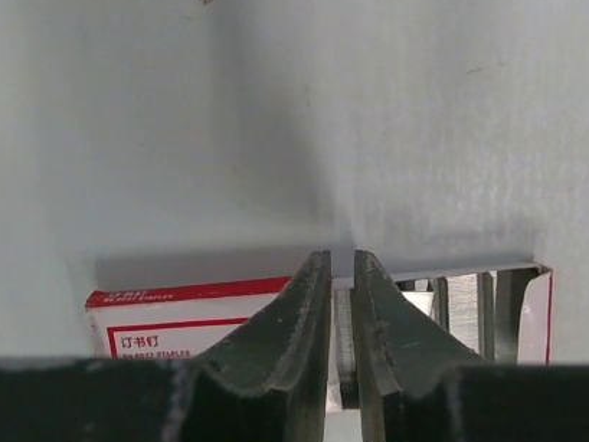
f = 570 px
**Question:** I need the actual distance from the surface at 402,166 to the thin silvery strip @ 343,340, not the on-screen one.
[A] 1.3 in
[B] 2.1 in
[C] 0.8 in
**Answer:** B

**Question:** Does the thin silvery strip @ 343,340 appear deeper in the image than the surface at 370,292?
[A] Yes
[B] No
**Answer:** A

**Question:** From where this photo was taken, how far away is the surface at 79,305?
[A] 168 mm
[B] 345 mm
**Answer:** A

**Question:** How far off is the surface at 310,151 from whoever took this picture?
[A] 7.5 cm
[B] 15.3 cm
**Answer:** B

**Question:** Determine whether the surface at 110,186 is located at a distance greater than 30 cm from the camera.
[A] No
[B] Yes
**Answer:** A

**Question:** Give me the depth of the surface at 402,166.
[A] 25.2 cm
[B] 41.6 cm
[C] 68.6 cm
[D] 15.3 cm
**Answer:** D

